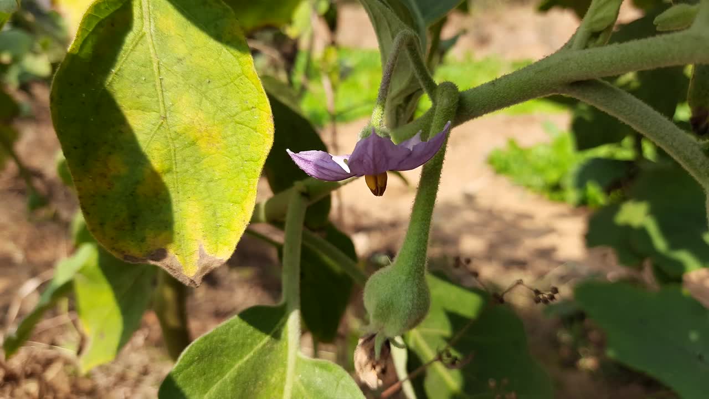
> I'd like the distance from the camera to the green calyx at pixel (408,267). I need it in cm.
Approximately 19.1 centimetres.
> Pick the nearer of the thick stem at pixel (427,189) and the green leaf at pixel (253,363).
Pretty sure it's the thick stem.
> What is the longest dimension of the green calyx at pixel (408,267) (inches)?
2.5 inches end to end.
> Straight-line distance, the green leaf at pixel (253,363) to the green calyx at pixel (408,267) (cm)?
Estimated: 5.4 centimetres.
